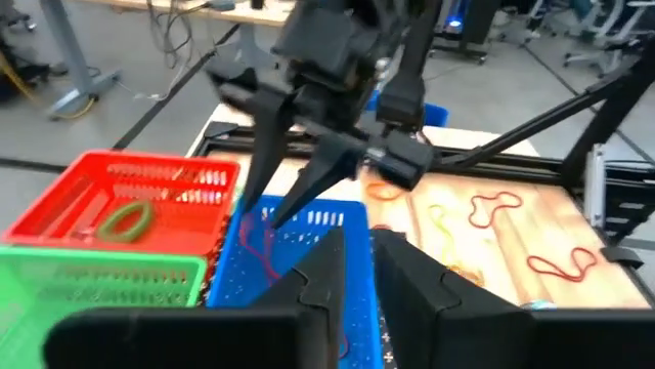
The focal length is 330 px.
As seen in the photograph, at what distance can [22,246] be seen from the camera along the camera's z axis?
23.7cm

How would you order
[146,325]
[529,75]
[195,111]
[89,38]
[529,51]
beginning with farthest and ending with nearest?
[529,51] → [529,75] → [89,38] → [195,111] → [146,325]

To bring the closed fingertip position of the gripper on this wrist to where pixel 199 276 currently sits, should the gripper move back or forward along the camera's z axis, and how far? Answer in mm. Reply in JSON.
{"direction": "forward", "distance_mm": 122}

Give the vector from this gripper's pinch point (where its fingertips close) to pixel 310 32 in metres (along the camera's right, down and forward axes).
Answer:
(-0.021, -0.110, 0.083)

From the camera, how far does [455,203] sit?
23.84 inches

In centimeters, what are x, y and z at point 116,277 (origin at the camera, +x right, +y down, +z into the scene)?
(-16.0, 6.7, 24.6)

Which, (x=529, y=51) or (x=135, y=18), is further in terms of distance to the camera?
(x=529, y=51)

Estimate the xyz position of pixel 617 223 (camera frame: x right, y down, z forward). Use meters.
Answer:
(0.631, 0.079, 0.720)

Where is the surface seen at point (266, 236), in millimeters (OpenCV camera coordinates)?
(-60, 45, 311)

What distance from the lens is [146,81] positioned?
101.11 inches

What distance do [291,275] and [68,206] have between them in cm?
31.4

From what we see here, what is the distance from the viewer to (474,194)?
0.631 m

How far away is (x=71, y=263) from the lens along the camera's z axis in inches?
9.35

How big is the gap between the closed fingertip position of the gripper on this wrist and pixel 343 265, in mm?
28

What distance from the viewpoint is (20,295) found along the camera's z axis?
0.245 metres

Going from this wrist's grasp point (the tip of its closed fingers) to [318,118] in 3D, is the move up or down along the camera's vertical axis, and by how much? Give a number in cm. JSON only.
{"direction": "up", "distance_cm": 7.0}

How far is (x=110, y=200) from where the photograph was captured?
0.339 m

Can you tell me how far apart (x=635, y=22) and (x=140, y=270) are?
15.485 feet

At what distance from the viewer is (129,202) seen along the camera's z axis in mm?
342

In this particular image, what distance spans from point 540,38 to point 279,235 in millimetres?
5274

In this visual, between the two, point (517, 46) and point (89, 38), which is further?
point (517, 46)

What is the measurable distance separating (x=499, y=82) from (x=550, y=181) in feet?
9.686

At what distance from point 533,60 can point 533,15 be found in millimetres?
686

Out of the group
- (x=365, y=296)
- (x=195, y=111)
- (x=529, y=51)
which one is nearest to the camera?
(x=365, y=296)

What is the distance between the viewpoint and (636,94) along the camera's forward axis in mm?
541

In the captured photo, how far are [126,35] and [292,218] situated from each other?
380.9cm

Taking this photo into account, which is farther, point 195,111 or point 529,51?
point 529,51
